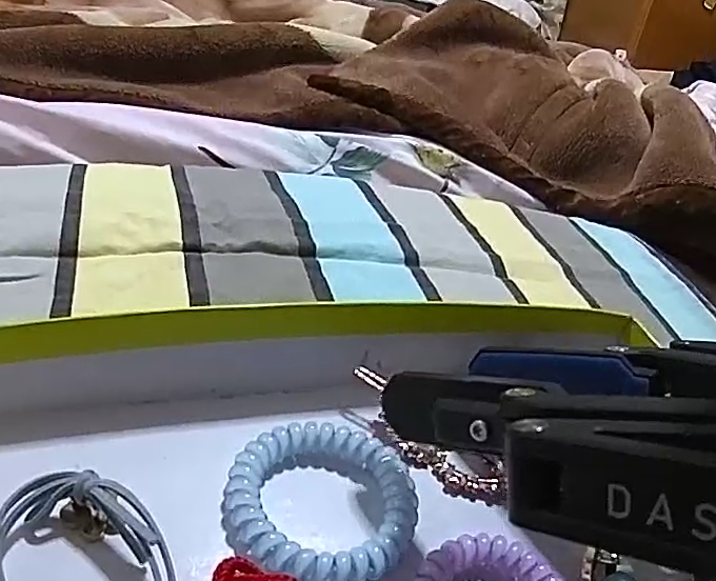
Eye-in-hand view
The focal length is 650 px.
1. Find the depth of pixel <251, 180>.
13.2 in.
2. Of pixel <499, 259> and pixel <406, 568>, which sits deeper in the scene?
Pixel <499, 259>.
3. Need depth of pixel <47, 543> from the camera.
5.4 in.
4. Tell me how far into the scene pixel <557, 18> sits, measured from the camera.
90.2 in.
